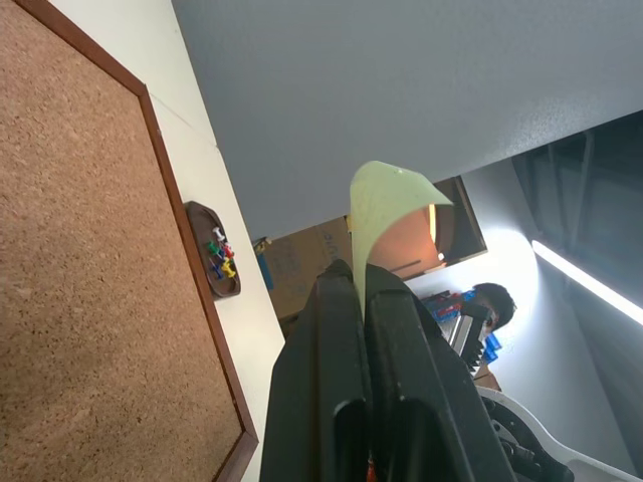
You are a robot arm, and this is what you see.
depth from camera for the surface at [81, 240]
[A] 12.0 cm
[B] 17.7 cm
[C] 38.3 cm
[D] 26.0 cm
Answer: B
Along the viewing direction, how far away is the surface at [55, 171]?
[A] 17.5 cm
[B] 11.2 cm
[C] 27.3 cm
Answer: A
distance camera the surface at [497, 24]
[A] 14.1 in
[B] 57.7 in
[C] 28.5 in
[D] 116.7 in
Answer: C
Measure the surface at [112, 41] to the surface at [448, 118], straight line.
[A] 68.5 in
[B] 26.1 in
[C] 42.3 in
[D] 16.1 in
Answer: B
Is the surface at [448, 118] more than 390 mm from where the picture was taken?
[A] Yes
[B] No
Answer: A
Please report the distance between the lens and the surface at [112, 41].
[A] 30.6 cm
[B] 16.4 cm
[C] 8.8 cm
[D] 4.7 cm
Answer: A
